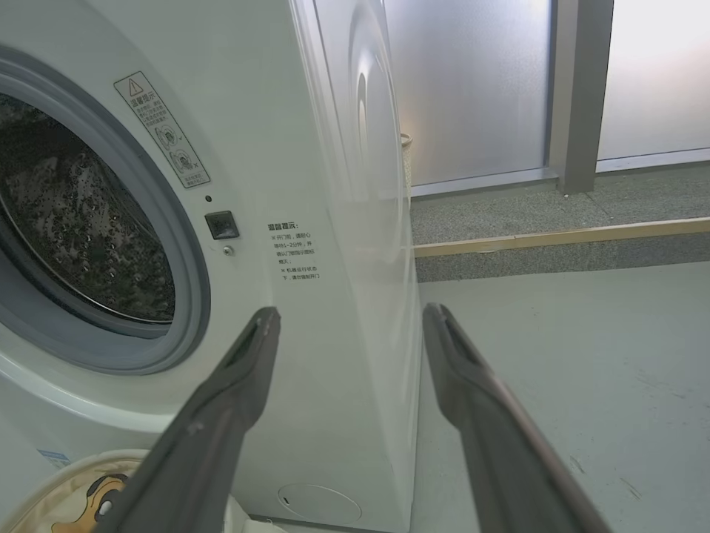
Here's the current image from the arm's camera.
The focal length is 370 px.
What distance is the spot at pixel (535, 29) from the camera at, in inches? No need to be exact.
38 in.
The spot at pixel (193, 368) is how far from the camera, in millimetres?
401 mm.
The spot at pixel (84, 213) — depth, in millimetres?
620 mm.
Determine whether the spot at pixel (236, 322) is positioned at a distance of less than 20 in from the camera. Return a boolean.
True
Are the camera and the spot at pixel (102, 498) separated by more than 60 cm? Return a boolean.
False
